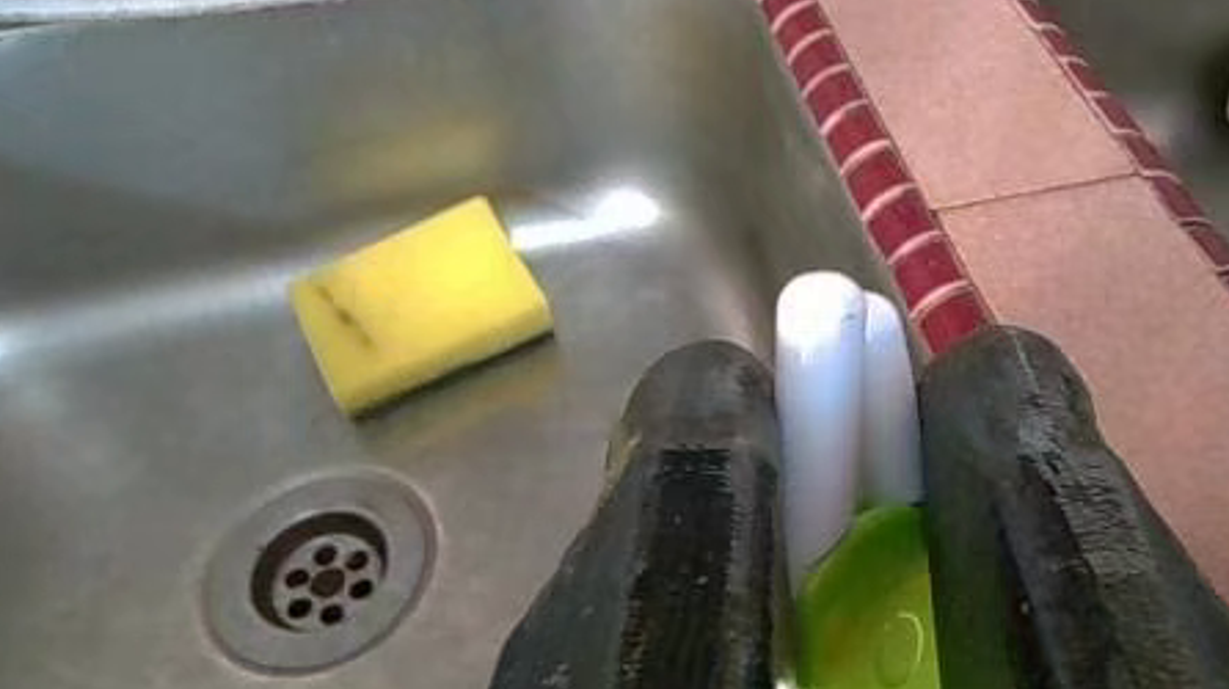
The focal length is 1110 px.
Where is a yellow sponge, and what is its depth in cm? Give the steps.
Location: (436, 296)
Endpoints: (315, 353), (518, 261)
Apparent size = √((518 - 315)² + (353 - 261)²) = 223 px
True size ≈ 9.0 cm
Depth = focal length × true size / apparent size = 1110 × 9.0 / 223 = 44.8 cm
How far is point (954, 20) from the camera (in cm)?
37.0
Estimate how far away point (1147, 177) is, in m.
0.316
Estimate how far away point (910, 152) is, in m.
0.325
